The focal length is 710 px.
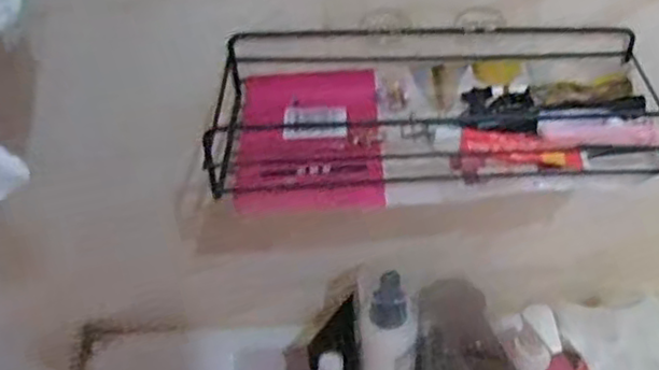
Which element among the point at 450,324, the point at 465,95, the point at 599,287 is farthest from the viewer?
the point at 599,287

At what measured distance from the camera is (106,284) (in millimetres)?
588

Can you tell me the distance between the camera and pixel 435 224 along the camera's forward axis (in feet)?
1.897

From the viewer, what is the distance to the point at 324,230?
59.6 cm

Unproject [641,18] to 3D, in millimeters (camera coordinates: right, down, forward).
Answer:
(203, -109, 435)

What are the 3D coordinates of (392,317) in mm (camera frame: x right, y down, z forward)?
(49, 99, 537)

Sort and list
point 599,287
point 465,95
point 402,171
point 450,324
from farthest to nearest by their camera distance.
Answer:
1. point 599,287
2. point 450,324
3. point 465,95
4. point 402,171

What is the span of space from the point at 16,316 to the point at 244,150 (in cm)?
22.0

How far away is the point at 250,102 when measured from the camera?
18.78 inches

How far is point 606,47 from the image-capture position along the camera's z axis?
0.453m

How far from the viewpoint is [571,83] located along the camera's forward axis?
1.530 ft

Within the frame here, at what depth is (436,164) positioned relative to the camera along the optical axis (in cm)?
42.1

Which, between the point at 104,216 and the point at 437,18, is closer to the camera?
the point at 437,18

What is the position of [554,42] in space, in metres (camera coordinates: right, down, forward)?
(0.150, -0.095, 0.454)

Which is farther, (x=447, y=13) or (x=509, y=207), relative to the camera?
(x=509, y=207)

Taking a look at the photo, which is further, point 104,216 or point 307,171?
point 104,216

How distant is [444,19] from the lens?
444 mm

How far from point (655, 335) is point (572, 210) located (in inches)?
4.67

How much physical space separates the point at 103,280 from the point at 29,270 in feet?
0.186

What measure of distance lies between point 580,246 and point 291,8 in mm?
326

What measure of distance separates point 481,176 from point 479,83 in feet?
0.280

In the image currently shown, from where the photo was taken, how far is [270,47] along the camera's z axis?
46.5 cm

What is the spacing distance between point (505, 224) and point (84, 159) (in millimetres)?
321
